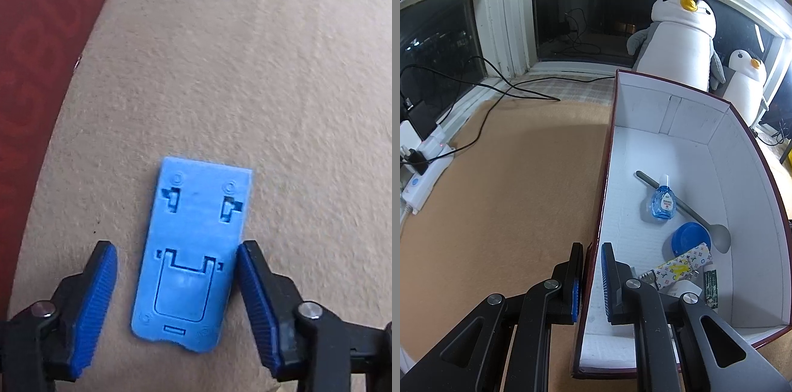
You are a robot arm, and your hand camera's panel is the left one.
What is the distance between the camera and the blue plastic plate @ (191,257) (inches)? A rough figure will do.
5 in from the camera.

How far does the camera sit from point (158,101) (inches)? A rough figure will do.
It's 6 in away.

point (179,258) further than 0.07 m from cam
Yes

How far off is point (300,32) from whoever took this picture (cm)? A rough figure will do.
Roughly 14 cm.

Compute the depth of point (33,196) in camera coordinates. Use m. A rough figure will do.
0.14 m, roughly.

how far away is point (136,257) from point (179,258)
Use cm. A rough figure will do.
roughly 2 cm

